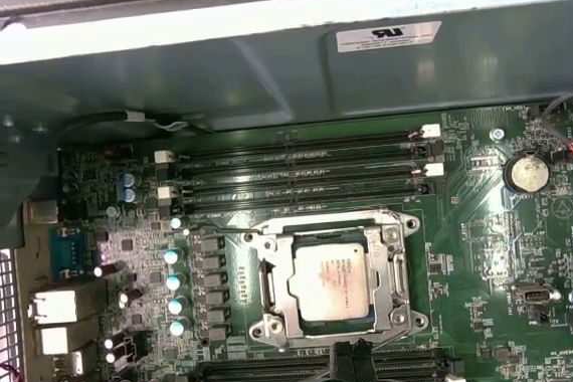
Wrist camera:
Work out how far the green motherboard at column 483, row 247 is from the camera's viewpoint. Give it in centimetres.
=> 22.4 cm
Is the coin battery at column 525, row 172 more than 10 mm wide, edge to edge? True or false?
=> True
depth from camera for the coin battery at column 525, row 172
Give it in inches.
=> 8.5 in
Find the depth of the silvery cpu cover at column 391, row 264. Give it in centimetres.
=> 22.1 cm
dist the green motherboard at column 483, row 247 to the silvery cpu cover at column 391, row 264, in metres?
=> 0.053 m
